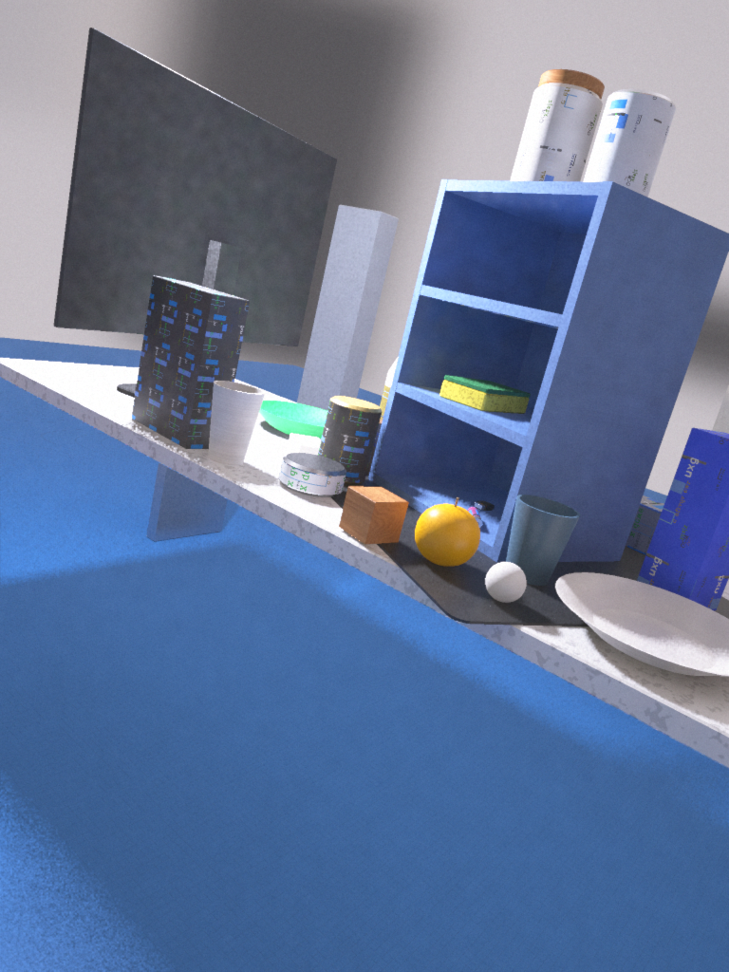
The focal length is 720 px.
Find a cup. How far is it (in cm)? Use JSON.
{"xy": [233, 420], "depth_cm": 94.7}
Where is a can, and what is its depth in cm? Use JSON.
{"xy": [350, 436], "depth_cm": 98.1}
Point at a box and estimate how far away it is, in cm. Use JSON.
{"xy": [186, 358], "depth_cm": 98.6}
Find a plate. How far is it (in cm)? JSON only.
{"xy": [649, 623], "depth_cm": 75.0}
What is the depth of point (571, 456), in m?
0.84
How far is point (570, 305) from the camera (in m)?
0.76
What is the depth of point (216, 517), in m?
2.40
